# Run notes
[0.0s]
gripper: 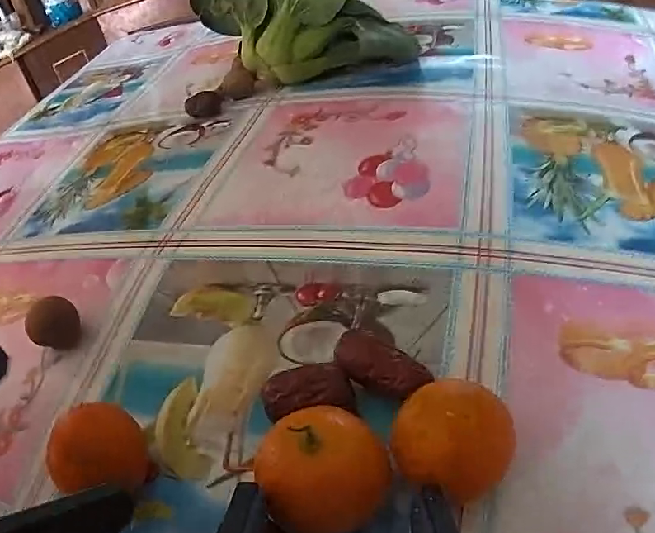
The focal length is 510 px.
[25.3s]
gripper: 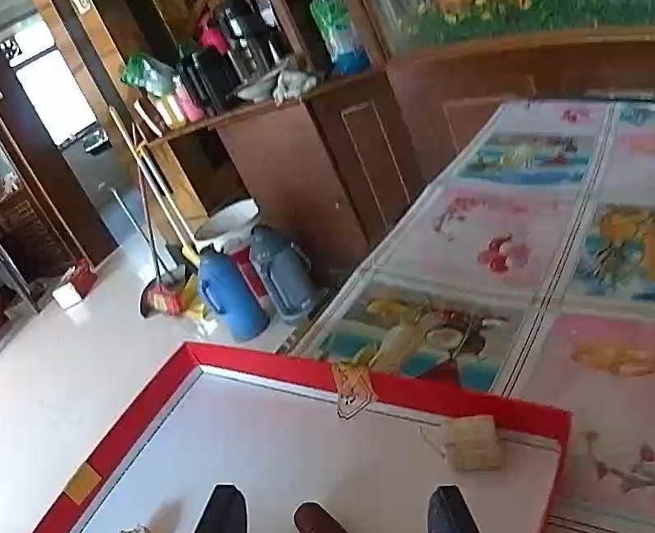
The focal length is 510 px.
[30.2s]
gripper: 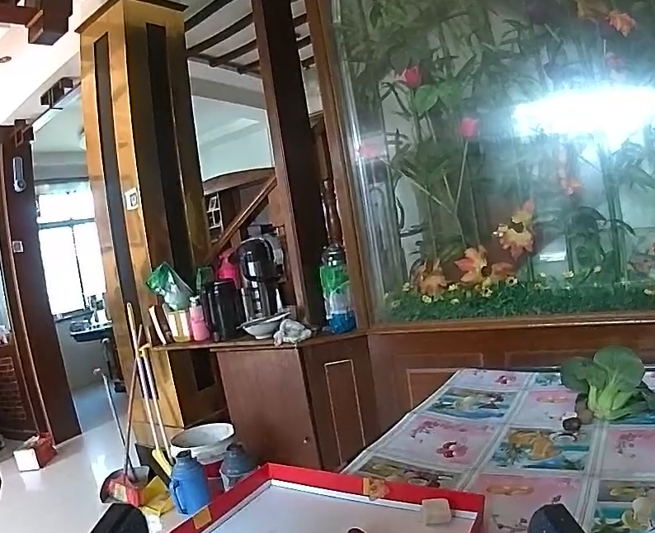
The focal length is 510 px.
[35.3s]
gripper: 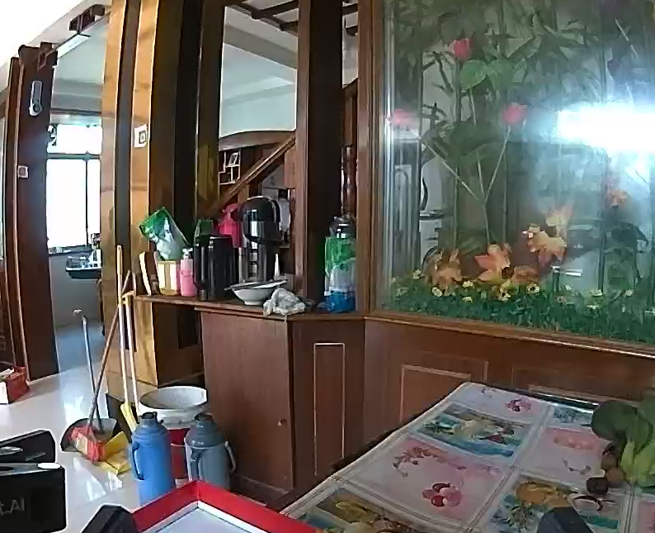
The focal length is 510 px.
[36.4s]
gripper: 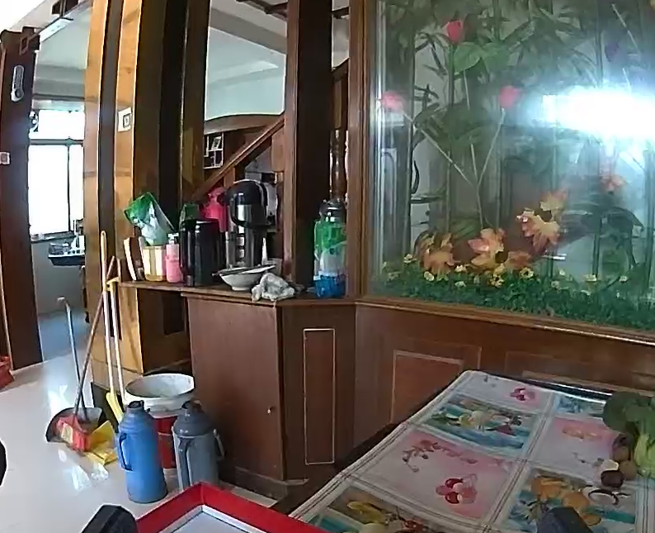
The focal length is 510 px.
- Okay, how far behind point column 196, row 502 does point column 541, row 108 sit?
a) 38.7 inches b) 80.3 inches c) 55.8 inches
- a) 38.7 inches
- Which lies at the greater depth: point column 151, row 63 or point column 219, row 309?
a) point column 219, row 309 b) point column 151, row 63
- b) point column 151, row 63
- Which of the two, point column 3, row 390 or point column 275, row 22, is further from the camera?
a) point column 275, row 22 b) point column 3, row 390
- a) point column 275, row 22
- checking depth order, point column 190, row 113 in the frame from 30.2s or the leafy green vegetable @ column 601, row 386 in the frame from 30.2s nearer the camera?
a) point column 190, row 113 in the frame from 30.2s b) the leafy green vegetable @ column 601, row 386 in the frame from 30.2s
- b) the leafy green vegetable @ column 601, row 386 in the frame from 30.2s
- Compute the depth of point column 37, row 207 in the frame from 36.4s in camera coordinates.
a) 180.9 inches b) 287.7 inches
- a) 180.9 inches
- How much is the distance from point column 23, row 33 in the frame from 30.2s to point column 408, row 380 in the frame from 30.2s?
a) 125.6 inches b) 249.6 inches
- a) 125.6 inches
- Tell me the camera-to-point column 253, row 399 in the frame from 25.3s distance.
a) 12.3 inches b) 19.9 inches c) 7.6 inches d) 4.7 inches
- a) 12.3 inches
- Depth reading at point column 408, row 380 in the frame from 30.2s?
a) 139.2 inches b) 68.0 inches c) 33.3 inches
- b) 68.0 inches
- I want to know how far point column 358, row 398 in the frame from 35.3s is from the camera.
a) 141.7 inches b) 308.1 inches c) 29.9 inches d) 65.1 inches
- d) 65.1 inches
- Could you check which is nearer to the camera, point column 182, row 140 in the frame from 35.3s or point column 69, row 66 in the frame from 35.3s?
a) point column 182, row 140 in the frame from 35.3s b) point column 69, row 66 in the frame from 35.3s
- a) point column 182, row 140 in the frame from 35.3s
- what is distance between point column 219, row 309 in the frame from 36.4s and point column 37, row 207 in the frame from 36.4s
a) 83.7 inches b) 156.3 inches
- b) 156.3 inches
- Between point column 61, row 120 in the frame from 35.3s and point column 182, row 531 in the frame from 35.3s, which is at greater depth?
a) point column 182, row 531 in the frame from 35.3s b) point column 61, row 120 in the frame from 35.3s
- b) point column 61, row 120 in the frame from 35.3s
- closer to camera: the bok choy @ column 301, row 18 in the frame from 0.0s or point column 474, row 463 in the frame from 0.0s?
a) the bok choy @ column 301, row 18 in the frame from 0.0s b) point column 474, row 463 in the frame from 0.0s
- b) point column 474, row 463 in the frame from 0.0s
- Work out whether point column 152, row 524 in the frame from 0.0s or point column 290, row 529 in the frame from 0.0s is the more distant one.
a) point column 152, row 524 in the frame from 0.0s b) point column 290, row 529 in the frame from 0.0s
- a) point column 152, row 524 in the frame from 0.0s
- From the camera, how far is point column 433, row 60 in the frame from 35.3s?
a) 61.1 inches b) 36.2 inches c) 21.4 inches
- a) 61.1 inches
